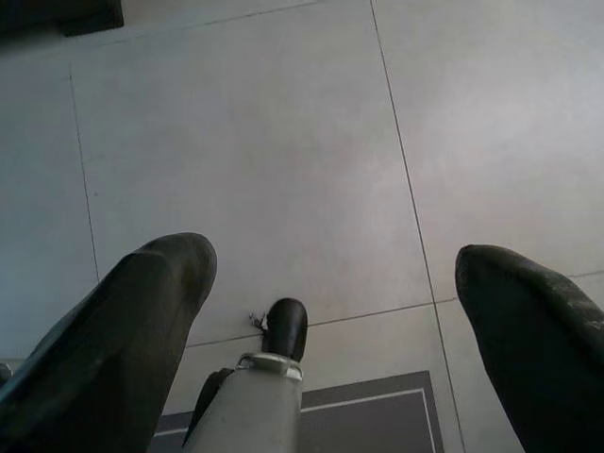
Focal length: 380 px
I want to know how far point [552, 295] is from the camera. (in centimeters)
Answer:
6.7 centimeters
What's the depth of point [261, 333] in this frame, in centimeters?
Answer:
64.6 centimeters
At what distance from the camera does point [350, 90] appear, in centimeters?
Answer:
66.3 centimeters
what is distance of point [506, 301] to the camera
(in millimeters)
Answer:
79 millimeters
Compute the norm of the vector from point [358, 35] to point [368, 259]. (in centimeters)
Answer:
39.1 centimeters
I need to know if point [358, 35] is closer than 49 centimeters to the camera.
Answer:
no
